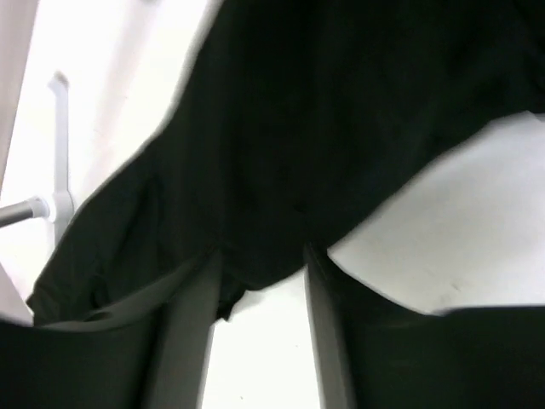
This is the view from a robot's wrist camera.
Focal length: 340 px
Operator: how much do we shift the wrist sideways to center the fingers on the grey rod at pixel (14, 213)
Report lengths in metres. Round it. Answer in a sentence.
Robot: Measured sideways from the fingers, the position of the grey rod at pixel (14, 213) is 0.32 metres to the left.
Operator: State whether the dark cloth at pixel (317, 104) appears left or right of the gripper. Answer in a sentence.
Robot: To bring the tool in line with the dark cloth at pixel (317, 104), nudge it right.
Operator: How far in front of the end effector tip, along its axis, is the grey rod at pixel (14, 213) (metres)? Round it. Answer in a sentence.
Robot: The approach depth from the fingertips to the grey rod at pixel (14, 213) is about 0.18 metres.
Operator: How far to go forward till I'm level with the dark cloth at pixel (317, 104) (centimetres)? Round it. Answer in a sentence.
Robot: Along the tool axis, the dark cloth at pixel (317, 104) sits beyond the tool tip by 10 centimetres.
